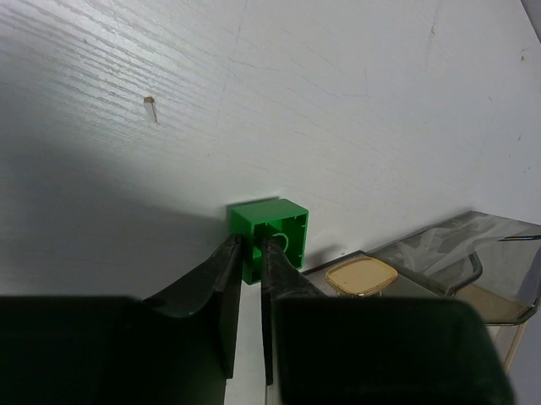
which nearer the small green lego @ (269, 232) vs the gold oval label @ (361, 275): small green lego
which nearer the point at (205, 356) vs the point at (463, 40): point at (205, 356)
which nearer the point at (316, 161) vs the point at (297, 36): point at (297, 36)
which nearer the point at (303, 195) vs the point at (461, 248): point at (303, 195)
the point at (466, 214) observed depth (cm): 30
